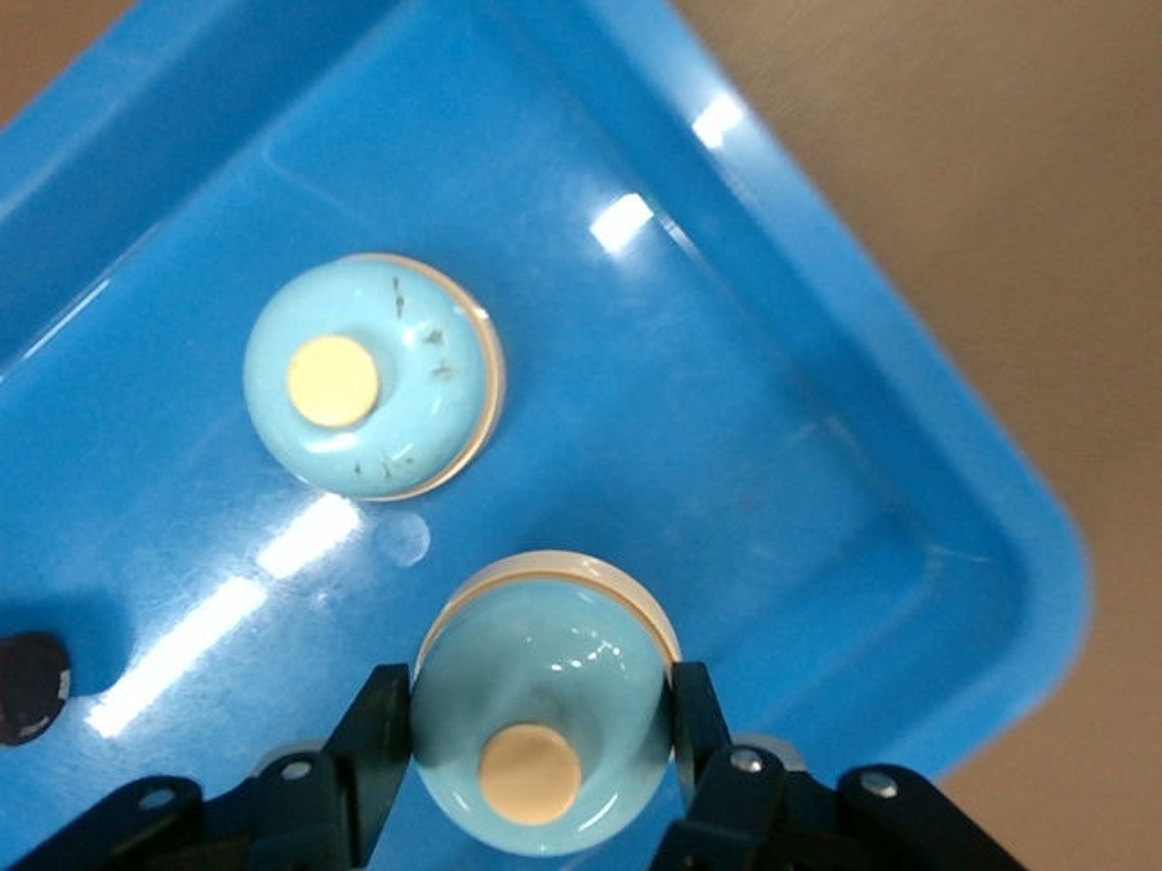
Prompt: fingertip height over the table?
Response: 41 millimeters.

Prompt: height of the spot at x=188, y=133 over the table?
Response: 18 millimeters.

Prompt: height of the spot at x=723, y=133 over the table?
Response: 31 millimeters.

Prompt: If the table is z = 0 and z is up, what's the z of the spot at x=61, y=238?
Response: 21 millimeters.

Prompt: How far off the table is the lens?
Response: 199 millimeters.

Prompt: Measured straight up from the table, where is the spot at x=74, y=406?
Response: 0 millimeters.

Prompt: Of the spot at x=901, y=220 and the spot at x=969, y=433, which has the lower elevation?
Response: The spot at x=901, y=220.

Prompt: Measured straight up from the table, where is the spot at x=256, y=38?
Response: 24 millimeters.

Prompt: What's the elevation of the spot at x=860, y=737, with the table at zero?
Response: 21 millimeters.

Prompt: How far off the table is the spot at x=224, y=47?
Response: 27 millimeters.

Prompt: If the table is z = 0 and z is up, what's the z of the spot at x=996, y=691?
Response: 31 millimeters.

